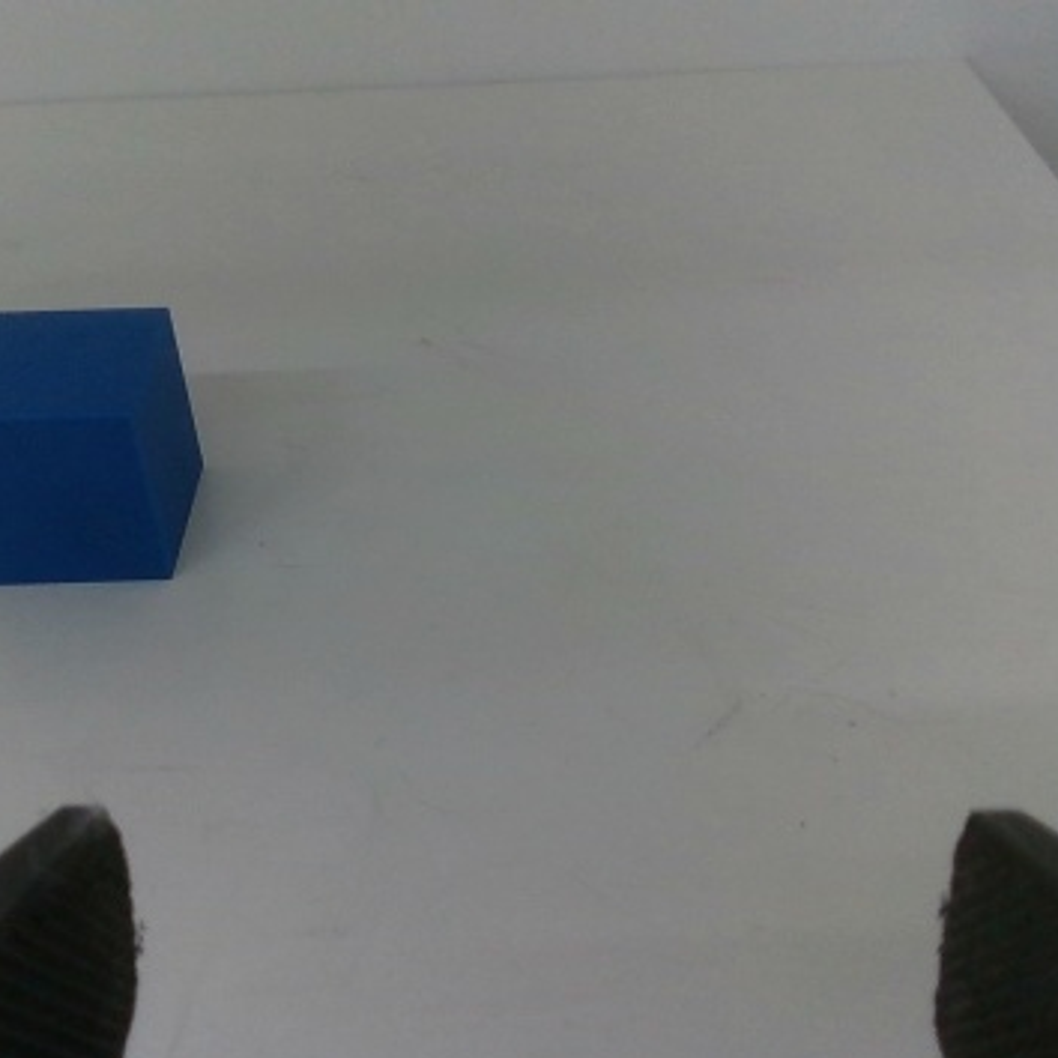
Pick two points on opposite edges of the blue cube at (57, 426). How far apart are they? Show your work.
Real size ~ 6.9 cm
Opposite edges: (54, 313), (62, 582)
Apparent size = sqrt((62 - 54)**2 + (582 - 313)**2) = 269 px
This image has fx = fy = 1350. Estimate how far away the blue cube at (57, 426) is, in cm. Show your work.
Depth = focal length * real size / apparent size = 1350 * 6.9 / 269 = 34.6 cm
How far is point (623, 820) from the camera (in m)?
0.285
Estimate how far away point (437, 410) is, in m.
0.404
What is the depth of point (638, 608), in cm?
33.4
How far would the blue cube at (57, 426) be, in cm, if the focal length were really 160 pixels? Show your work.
Depth = focal length * real size / apparent size = 160 * 6.9 / 269 = 4.1 cm
